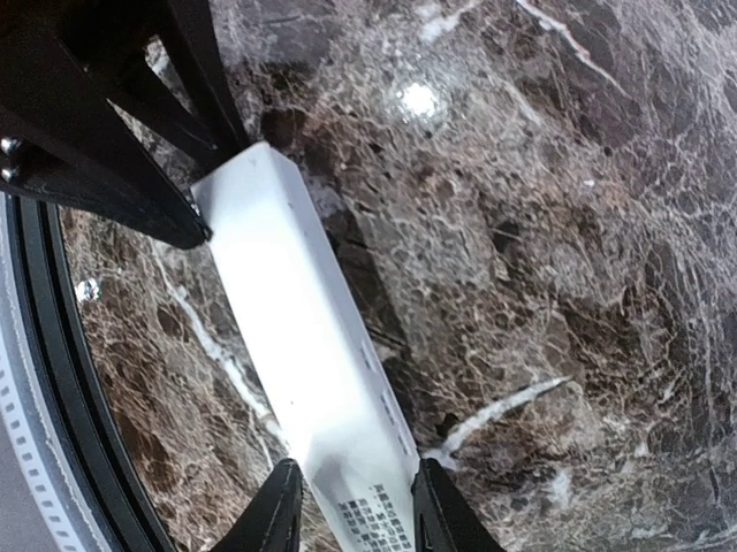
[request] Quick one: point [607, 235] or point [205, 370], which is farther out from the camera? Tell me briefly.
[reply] Point [205, 370], it's more distant.
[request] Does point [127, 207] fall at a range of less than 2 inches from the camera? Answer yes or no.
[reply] no
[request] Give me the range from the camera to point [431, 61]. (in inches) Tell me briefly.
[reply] The camera is 4.7 inches from point [431, 61].
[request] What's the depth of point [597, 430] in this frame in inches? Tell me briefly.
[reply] Roughly 4.1 inches.
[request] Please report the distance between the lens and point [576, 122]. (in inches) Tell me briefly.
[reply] Roughly 4.2 inches.
